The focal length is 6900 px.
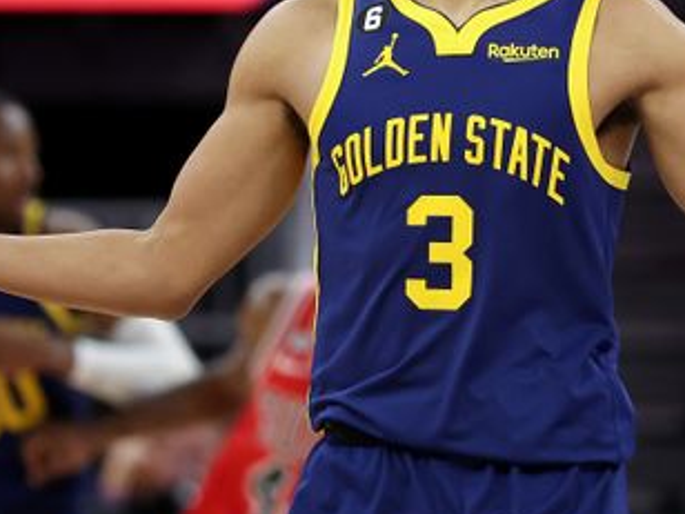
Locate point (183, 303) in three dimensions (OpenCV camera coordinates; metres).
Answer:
(-0.26, 0.08, 11.24)

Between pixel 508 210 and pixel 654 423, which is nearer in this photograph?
pixel 508 210

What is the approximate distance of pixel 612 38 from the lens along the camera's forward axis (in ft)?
35.8

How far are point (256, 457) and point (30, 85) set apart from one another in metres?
12.6

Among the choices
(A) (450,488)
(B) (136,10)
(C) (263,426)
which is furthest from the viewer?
(B) (136,10)

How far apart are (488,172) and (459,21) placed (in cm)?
36

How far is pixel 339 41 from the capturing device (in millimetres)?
10993

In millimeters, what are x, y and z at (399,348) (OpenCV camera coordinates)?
(88, 141, 10697)

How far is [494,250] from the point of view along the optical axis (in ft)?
35.0

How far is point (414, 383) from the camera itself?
10.7 meters

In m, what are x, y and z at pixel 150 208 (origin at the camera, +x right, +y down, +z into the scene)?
(-0.82, -0.21, 29.56)

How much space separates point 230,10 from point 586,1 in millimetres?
18413

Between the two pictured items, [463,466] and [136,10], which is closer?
[463,466]

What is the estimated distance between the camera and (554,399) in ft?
35.0

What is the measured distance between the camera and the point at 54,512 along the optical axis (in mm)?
16744

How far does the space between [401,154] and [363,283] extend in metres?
0.21

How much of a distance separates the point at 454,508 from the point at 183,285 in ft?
2.67

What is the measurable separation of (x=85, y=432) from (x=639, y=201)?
15203 millimetres

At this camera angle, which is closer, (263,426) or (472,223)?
(472,223)

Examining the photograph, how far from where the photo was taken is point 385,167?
35.2ft

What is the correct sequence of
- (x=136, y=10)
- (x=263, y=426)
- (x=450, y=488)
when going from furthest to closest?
(x=136, y=10)
(x=263, y=426)
(x=450, y=488)

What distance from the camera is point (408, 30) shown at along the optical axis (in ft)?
35.9

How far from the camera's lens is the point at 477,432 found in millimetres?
10594
